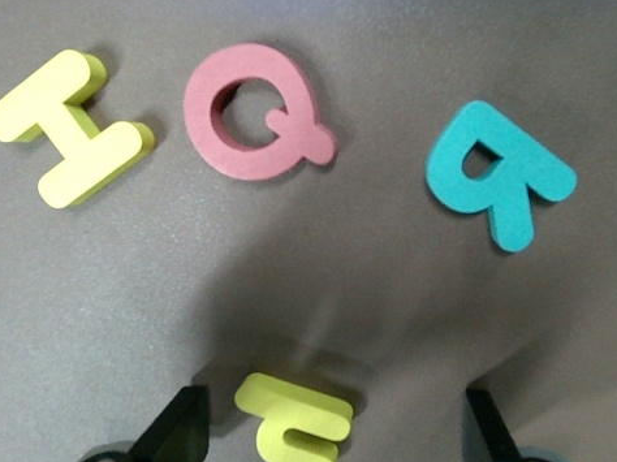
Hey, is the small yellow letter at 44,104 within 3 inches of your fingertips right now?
no
